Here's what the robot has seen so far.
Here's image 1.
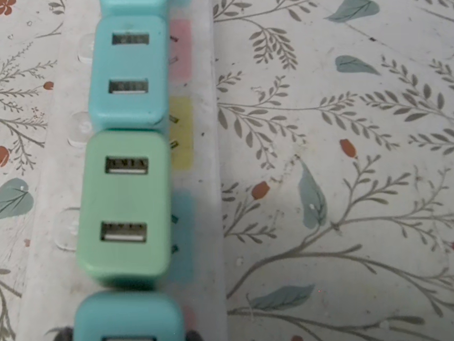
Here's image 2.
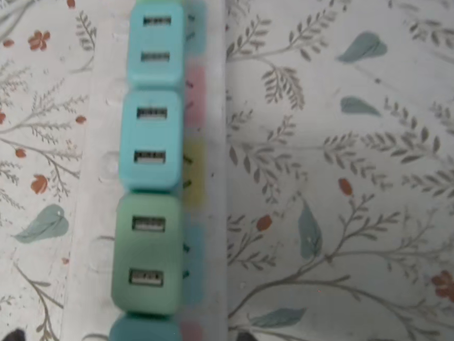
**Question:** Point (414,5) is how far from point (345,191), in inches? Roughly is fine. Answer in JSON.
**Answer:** {"answer_in": 5}

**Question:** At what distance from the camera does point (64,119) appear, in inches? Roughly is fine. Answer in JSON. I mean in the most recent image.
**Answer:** {"answer_in": 8}

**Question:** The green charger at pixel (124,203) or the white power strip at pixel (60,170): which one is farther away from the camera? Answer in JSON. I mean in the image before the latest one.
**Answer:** {"answer": "white power strip"}

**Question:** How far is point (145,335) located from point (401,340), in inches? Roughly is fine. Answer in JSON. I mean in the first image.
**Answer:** {"answer_in": 5}

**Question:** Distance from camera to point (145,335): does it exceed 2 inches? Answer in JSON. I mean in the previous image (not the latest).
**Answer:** {"answer": true}

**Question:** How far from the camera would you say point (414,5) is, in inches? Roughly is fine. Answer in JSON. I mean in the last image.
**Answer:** {"answer_in": 11}

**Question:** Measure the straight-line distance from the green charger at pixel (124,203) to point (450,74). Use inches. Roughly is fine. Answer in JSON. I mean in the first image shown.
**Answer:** {"answer_in": 8}

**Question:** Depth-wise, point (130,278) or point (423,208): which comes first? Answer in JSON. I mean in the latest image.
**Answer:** {"answer": "point (130,278)"}

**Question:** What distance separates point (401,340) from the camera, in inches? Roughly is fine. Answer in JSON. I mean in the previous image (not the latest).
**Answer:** {"answer_in": 7}

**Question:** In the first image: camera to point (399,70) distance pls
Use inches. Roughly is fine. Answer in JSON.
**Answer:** {"answer_in": 9}

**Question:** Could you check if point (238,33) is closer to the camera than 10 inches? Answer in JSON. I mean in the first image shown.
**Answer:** {"answer": true}

